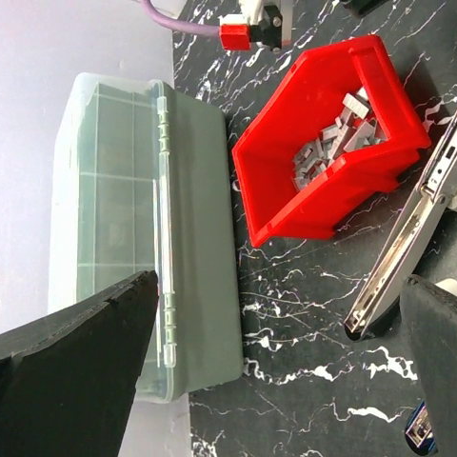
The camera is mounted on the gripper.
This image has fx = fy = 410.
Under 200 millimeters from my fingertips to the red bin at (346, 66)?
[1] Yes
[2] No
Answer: 2
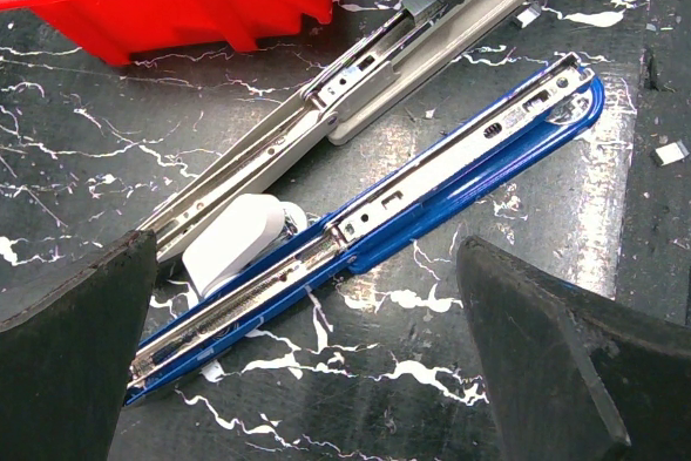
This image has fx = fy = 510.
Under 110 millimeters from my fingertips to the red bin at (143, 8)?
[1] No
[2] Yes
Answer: 1
